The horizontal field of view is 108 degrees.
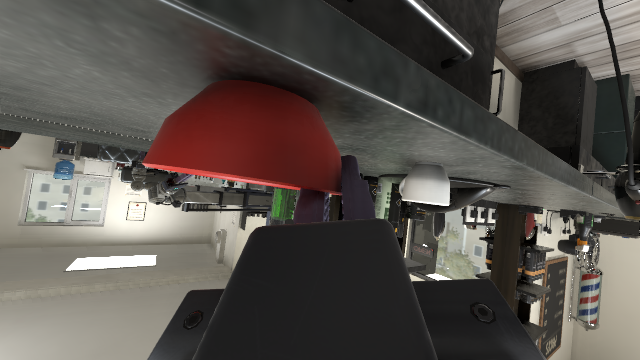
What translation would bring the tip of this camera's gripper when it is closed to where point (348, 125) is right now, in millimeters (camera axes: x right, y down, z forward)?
(13, -37, 29)

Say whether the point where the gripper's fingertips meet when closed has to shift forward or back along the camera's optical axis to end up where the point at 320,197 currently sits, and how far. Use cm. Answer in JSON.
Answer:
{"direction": "back", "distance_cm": 4.8}

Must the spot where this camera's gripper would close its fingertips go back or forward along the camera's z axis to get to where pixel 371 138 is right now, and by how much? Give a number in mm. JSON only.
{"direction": "forward", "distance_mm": 64}

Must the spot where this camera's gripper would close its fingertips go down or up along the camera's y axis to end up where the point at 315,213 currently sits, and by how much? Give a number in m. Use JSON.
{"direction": "down", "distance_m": 0.024}

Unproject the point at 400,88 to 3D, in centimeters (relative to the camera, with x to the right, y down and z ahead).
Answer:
(5.1, -5.8, 14.8)

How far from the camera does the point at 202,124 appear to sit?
0.338 feet

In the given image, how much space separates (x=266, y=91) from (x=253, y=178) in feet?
0.162

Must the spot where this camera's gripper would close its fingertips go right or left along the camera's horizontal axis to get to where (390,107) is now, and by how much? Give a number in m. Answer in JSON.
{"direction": "right", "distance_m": 0.034}

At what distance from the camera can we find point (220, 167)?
0.096 meters

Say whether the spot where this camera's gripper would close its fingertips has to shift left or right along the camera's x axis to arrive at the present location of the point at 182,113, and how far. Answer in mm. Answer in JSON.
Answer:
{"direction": "left", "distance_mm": 75}

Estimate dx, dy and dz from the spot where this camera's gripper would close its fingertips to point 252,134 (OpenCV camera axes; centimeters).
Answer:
(-4.0, -1.1, -6.6)

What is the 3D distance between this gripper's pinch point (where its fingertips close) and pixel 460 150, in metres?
0.148

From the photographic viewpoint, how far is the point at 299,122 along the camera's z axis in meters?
0.117

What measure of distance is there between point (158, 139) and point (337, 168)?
91 mm

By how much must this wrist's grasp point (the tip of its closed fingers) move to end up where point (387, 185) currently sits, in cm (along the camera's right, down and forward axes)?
(19.6, 2.6, 55.0)

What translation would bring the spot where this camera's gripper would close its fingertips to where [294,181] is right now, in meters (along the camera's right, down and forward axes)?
(-0.022, 0.010, -0.063)

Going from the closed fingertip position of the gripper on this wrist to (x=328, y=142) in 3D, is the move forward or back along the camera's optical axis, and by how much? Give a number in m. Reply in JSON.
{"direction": "back", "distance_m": 0.040}

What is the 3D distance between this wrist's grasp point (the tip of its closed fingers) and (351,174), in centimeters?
3.4

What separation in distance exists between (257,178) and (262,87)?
5.2cm

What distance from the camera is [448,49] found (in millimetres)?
270
